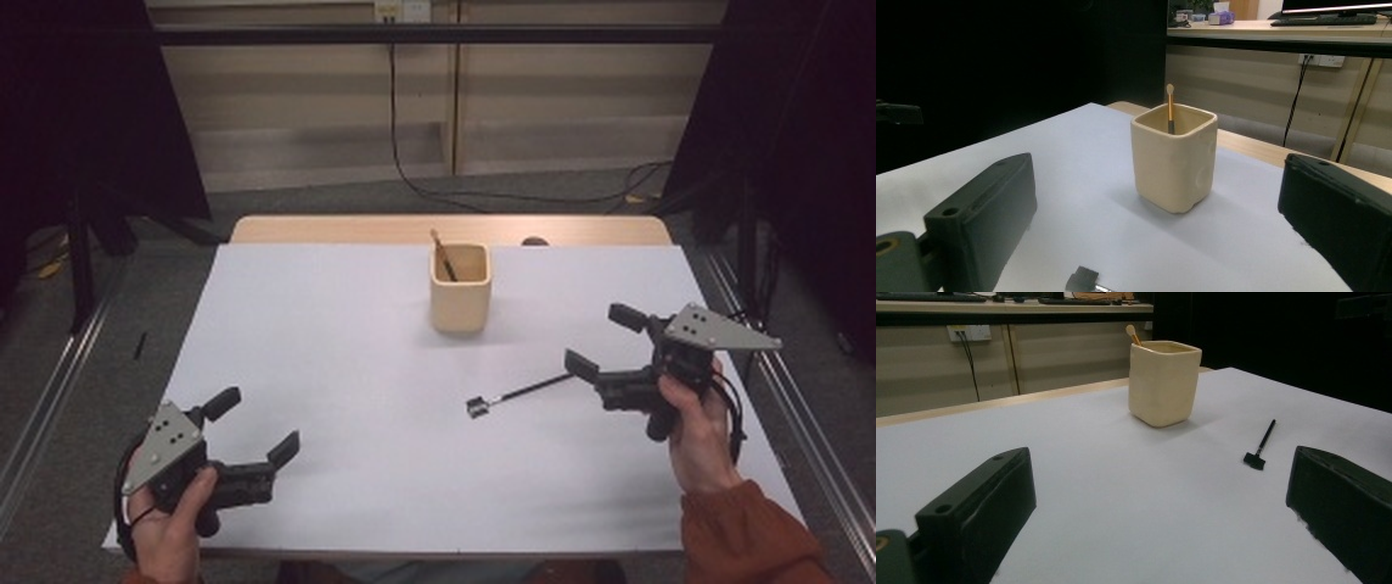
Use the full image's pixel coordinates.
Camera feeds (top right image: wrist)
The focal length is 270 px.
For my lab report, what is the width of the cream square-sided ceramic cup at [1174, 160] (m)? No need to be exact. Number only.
0.10
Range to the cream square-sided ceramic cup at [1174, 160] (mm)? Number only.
280
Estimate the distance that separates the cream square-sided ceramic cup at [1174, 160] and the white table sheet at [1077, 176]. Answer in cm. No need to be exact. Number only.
19
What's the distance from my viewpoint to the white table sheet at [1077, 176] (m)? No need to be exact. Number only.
0.41
